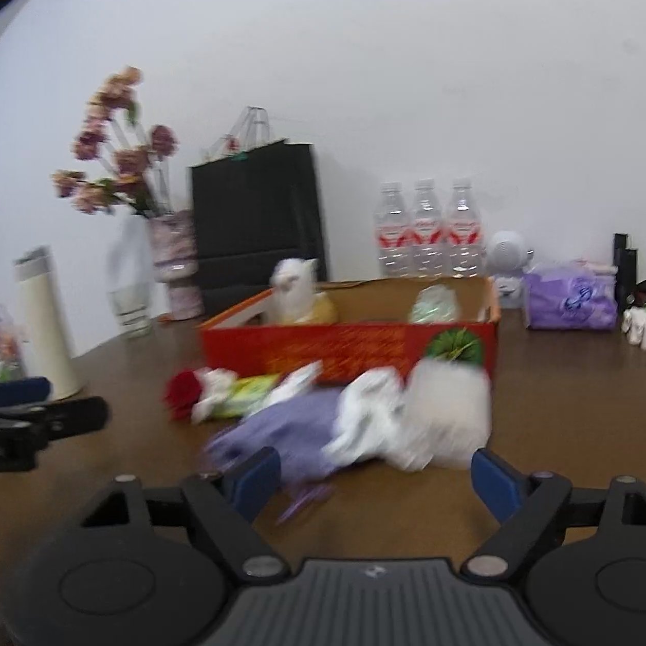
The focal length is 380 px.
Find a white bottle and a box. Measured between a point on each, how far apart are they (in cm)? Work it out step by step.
White bottle: pixel (391, 221), depth: about 64.0 cm
Box: pixel (371, 335), depth: about 35.5 cm
Offset across the image: about 22.5 cm
Depth offset = 64.0 - 35.5 = 28.5 cm
Distance = sqrt(offset across the image^2 + depth offset^2) = sqrt(22.5^2 + 28.5^2) = 36.3 cm
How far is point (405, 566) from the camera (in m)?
0.06
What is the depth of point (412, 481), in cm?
25.2
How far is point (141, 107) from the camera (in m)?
0.68
